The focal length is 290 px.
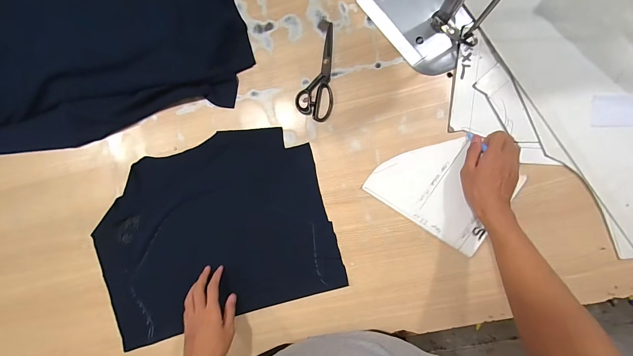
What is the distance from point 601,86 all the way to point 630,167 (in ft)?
0.539

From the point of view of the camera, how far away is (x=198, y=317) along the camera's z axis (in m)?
0.530

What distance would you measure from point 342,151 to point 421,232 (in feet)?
0.752

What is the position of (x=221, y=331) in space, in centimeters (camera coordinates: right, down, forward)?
(-17.0, 27.5, 52.0)

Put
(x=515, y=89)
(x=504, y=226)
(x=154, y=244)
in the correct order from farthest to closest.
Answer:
(x=154, y=244)
(x=515, y=89)
(x=504, y=226)

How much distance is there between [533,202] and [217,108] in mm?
678

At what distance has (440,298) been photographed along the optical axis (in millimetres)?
587

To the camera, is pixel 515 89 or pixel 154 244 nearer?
pixel 515 89

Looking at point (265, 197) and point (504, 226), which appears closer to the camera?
point (504, 226)

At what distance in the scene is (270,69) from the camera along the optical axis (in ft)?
2.012

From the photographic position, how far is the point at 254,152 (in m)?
0.621

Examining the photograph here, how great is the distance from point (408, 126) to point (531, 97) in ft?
0.823

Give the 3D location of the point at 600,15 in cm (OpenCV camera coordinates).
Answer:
(55.9, -31.9, 57.1)

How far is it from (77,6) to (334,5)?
0.663 meters

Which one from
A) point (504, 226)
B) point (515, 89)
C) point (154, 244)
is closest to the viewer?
point (504, 226)

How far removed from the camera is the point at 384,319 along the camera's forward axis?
1.934ft

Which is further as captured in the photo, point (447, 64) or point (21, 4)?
point (21, 4)

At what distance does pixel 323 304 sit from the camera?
0.596 m

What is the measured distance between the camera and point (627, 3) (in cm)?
54.9

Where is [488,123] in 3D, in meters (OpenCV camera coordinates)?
(0.345, -0.109, 0.581)

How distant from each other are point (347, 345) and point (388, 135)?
0.394 metres

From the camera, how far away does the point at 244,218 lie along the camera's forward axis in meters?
0.623

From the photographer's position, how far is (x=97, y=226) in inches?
25.06
